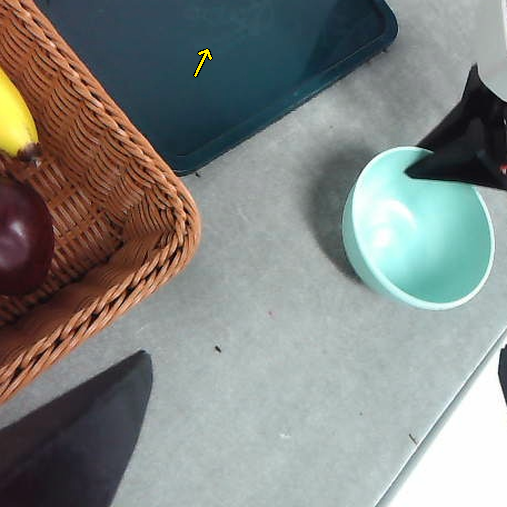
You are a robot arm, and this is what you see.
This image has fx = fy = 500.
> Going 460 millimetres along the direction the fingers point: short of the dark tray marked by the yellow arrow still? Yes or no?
No
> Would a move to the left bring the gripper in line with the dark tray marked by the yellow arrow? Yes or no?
Yes
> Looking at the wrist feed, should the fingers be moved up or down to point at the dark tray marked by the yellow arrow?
In the wrist camera frame, the gripper points at the dark tray marked by the yellow arrow by going up.
